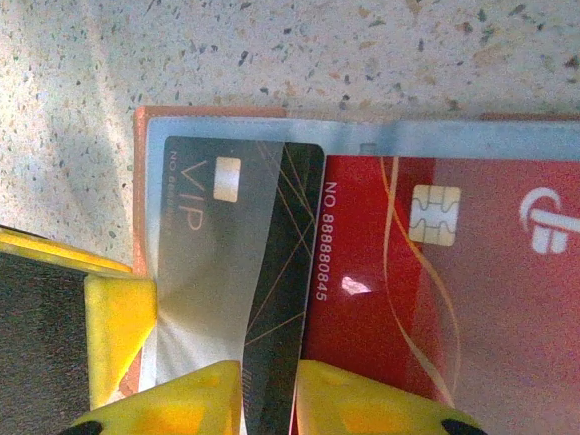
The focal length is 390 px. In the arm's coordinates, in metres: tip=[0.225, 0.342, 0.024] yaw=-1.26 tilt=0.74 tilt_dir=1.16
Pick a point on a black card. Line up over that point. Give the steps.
Black card: at (276, 281)
Spot straight below the gripper: (274, 376)
Error right in the picture ≈ 0.001 m
Error up in the picture ≈ 0.024 m
Picture right, in the arm's axes = (cos(yaw), sin(yaw)) = (cos(-1.26), sin(-1.26)) = (0.306, -0.952)
Picture up, in the arm's axes = (-sin(yaw), cos(yaw)) = (0.952, 0.306)
Move = error right * picture right + error up * picture up = 0.001 * (0.306, -0.952) + 0.024 * (0.952, 0.306) = (0.023, 0.006) m
Goal = tip + move = (0.225, 0.342) + (0.023, 0.006) = (0.248, 0.348) m
Distance to move = sqrt(0.023^2 + 0.006^2) = 0.024 m
Lined up before the move (within 0.02 m)? 0.024 >= 0.02, so no
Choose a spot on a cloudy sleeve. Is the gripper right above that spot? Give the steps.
Cloudy sleeve: at (196, 331)
Spot straight below the gripper: (274, 376)
Error right in the picture ≈ -0.028 m
Error up in the picture ≈ 0.007 m
Picture right, in the arm's axes = (cos(yaw), sin(yaw)) = (cos(-1.26), sin(-1.26)) = (0.306, -0.952)
Picture up, in the arm's axes = (-sin(yaw), cos(yaw)) = (0.952, 0.306)
Move = error right * picture right + error up * picture up = -0.028 * (0.306, -0.952) + 0.007 * (0.952, 0.306) = (-0.002, 0.029) m
Goal = tip + move = (0.225, 0.342) + (-0.002, 0.029) = (0.223, 0.371) m
Distance to move = sqrt((-0.002)^2 + 0.029^2) = 0.029 m
Lined up (within 0.02 m)? 0.029 >= 0.02, so no
